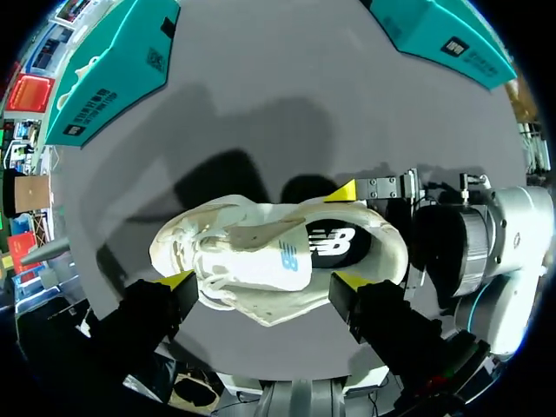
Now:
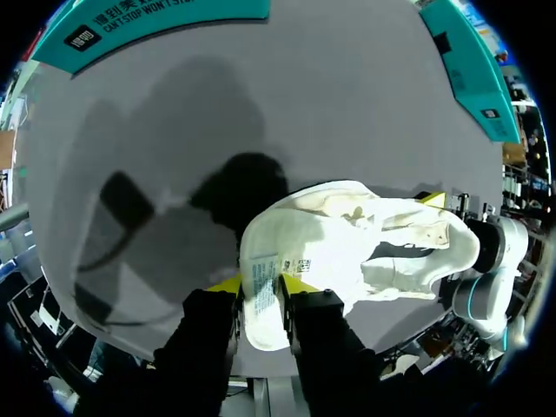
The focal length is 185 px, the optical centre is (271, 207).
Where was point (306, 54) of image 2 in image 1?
[190, 100]
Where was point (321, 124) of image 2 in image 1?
[202, 155]
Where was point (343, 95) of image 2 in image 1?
[218, 121]
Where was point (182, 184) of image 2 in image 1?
[140, 216]
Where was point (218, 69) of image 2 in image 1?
[144, 138]
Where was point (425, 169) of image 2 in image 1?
[345, 155]
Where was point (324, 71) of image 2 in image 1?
[202, 108]
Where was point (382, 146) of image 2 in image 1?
[265, 151]
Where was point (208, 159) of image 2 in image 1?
[148, 199]
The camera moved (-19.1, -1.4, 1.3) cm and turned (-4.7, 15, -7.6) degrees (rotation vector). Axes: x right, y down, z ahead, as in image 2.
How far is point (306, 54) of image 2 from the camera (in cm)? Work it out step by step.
In image 1: (190, 100)
Lens distortion: too large to triangulate
Depth: about 15.9 cm
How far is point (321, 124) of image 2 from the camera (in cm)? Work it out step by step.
In image 1: (202, 155)
Lens distortion: too large to triangulate
Depth: about 18.0 cm
